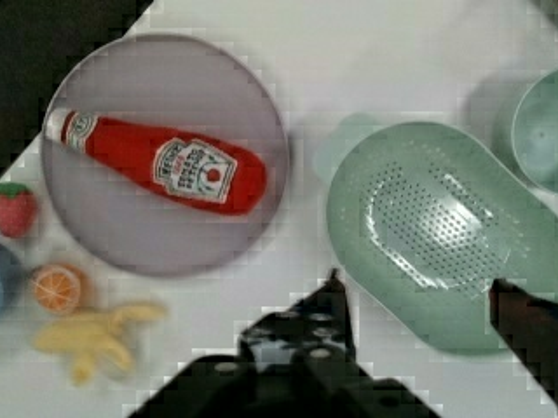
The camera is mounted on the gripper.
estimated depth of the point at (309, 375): 102 mm
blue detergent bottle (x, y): not found
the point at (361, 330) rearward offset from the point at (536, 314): 427 mm
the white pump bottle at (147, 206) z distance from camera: not visible
